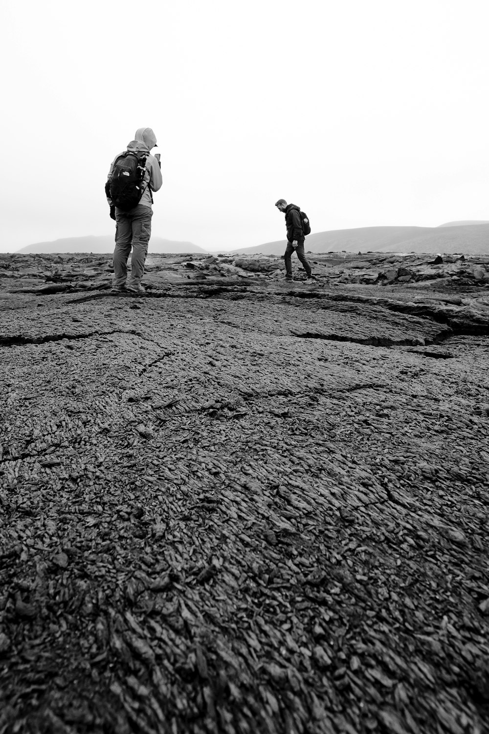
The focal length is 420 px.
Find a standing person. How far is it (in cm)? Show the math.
Location: (133, 207)
Edges: (124, 290), (139, 127)
Span in pixels = √((139 - 124)² + (290 - 127)²) = 164 px
Physical span ≈ 179.1 cm
Distance from the camera = focal length × physical span / span in pixels = 420 × 179.1 / 164 = 458.7 cm
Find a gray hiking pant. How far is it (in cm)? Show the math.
Location: (129, 239)
Edges: (122, 285), (138, 204)
Span in pixels = √((138 - 122)² + (285 - 204)²) = 83 px
Physical span ≈ 92.0 cm
Distance from the camera = focal length × physical span / span in pixels = 420 × 92.0 / 83 = 465.5 cm
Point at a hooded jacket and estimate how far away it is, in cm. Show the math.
Location: (151, 162)
Edges: (140, 127), (150, 208)
Span in pixels = √((150 - 140)² + (208 - 127)²) = 82 px
Physical span ≈ 88.4 cm
Distance from the camera = focal length × physical span / span in pixels = 420 × 88.4 / 82 = 452.8 cm
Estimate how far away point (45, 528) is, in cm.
174.4
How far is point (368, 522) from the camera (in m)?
1.75
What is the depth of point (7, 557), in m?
1.66
